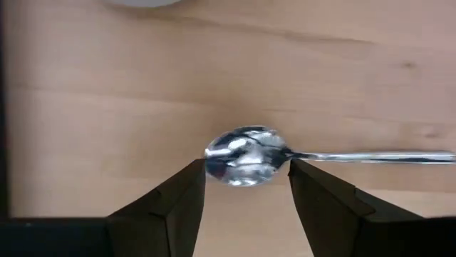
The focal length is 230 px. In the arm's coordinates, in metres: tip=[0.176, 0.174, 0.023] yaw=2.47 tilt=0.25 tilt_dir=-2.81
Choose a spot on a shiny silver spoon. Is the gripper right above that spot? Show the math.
Shiny silver spoon: pixel (245, 155)
Going straight down, the gripper lands at: (245, 163)
Gap right in the image ~ 0.000 m
Gap up in the image ~ 0.004 m
Image right, in the arm's axes = (cos(yaw), sin(yaw)) = (cos(2.47), sin(2.47)) = (-0.783, 0.622)
Image up, in the arm's axes = (-sin(yaw), cos(yaw)) = (-0.622, -0.783)
Move = gap right * image right + gap up * image up = 0.000 * (-0.783, 0.622) + 0.004 * (-0.622, -0.783) = (-0.002, -0.003) m
New position = tip + move = (0.176, 0.174) + (-0.002, -0.003) = (0.174, 0.171) m
Distance to move = sqrt((-0.002)**2 + (-0.003)**2) = 0.004 m
Lined up (within 0.02 m)? 0.004 < 0.02, so yes
